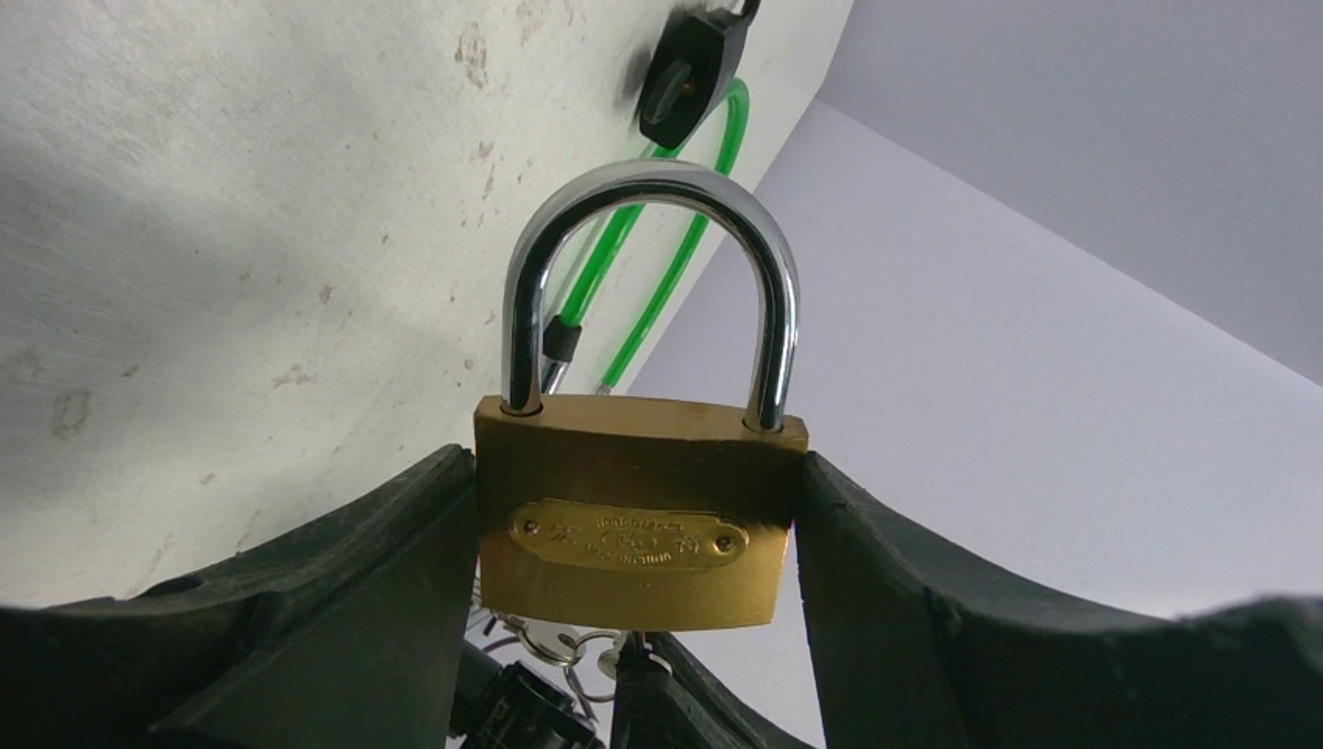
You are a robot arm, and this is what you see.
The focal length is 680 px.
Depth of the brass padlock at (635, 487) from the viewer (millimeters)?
135 mm
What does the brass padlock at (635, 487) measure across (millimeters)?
55 mm
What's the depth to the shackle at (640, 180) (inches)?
4.7 in
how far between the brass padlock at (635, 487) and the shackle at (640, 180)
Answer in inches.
2.3 in
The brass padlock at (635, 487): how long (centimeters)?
9.7 cm
